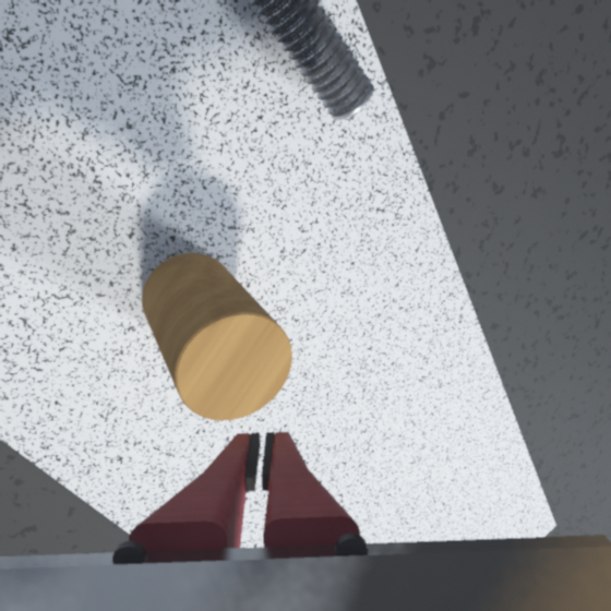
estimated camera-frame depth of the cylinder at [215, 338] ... 15.7 cm.
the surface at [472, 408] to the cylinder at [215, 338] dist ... 22.3 cm.
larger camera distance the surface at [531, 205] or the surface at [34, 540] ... The surface at [531, 205].
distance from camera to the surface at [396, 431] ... 30.5 cm.
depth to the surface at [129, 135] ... 18.4 cm.
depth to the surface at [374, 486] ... 31.5 cm.
